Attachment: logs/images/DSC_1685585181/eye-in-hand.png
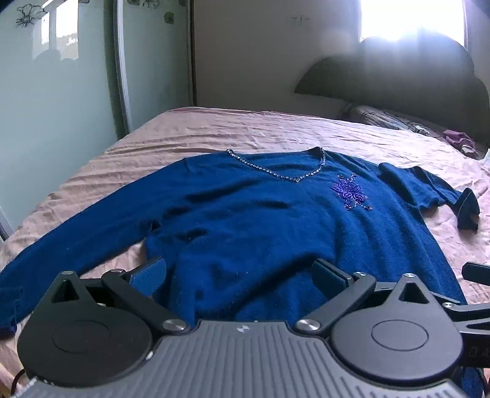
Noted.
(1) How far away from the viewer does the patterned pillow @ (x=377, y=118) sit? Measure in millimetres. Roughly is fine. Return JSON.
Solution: {"result_mm": 941}
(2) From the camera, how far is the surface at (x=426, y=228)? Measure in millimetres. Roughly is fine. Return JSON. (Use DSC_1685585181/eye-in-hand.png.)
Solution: {"result_mm": 264}
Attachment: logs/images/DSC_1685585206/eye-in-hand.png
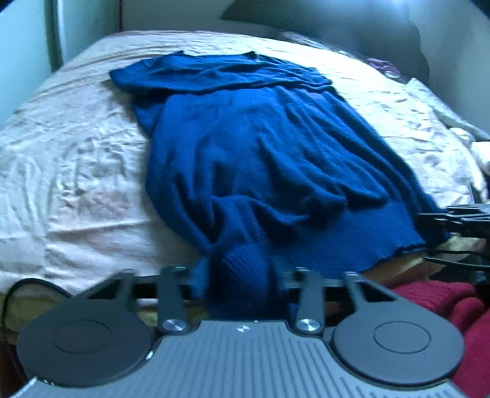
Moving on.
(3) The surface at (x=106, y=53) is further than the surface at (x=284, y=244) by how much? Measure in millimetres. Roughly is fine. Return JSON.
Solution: {"result_mm": 267}
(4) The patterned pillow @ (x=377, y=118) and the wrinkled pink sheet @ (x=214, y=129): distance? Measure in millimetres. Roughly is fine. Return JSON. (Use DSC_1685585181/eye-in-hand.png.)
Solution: {"result_mm": 856}
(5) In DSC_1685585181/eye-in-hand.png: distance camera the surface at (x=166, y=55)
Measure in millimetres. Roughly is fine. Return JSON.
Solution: {"result_mm": 1086}
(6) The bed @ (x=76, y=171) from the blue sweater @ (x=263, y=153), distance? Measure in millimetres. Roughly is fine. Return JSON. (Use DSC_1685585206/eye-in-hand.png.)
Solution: {"result_mm": 189}
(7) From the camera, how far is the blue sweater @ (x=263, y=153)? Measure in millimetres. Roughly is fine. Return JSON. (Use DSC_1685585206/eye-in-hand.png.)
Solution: {"result_mm": 223}
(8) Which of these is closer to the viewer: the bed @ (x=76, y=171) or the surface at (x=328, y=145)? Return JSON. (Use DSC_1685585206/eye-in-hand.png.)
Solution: {"result": "bed @ (x=76, y=171)"}
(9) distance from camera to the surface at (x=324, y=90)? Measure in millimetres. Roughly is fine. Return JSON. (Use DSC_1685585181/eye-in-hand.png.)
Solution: {"result_mm": 1347}
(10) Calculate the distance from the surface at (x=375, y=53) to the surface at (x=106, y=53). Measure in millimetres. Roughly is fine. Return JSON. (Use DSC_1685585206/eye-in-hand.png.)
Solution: {"result_mm": 1984}
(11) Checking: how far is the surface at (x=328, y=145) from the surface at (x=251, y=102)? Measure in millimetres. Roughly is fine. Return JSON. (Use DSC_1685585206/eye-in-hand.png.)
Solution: {"result_mm": 121}
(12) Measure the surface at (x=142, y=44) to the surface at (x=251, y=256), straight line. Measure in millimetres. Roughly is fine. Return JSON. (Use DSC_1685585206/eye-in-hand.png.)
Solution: {"result_mm": 688}
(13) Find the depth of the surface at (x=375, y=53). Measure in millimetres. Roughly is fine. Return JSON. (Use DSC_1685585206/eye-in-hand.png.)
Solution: {"result_mm": 1378}
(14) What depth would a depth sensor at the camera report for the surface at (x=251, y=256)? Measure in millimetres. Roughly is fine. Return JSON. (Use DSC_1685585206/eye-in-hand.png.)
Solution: {"result_mm": 137}
